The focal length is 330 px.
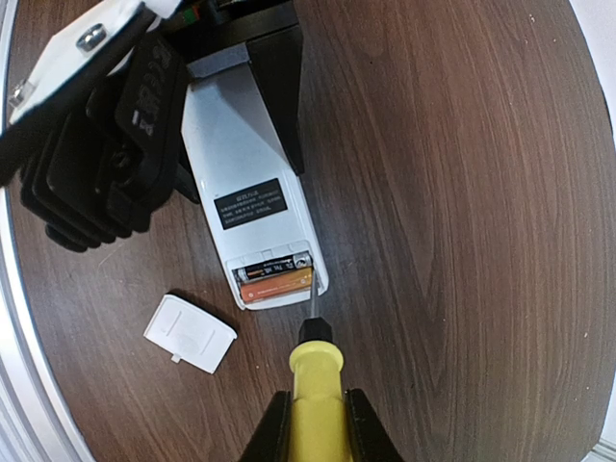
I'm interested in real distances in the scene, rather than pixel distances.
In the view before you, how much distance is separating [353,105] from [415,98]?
53mm

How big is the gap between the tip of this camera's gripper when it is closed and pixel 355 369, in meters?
0.132

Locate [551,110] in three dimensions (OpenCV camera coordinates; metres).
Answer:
(0.268, -0.134, 0.282)

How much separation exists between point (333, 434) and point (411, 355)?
181 millimetres

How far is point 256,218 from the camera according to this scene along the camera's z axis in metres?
0.165

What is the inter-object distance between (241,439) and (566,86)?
0.505 metres

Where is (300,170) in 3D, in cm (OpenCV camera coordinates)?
(-0.6, -2.9, 16.1)

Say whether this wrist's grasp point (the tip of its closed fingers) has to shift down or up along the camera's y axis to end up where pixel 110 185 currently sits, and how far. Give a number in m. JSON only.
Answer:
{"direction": "up", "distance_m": 0.063}

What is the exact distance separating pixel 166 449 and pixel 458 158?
30.7 cm

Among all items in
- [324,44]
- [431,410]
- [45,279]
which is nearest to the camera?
[45,279]

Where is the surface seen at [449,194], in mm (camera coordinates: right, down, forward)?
(104, -26, 234)

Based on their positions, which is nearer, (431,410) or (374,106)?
(374,106)

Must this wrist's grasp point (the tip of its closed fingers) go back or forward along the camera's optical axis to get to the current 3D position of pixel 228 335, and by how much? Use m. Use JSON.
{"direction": "forward", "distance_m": 0.092}

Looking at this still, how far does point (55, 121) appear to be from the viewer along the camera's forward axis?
44 mm

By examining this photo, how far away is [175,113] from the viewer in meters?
0.067

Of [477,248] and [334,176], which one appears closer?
[334,176]

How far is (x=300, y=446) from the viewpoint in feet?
0.205

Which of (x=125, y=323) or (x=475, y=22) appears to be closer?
(x=125, y=323)

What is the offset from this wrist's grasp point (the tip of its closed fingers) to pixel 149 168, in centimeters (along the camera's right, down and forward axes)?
(-3.2, -6.6, -3.7)

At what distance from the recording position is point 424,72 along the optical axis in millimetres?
228

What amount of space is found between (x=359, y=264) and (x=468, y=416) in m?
0.197

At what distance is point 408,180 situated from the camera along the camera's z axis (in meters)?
0.223

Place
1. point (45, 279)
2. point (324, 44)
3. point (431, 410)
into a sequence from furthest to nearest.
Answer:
point (431, 410)
point (324, 44)
point (45, 279)

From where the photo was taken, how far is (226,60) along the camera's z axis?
0.118 meters

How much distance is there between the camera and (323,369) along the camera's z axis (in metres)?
0.096

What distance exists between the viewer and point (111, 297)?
167mm

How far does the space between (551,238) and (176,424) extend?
374 mm
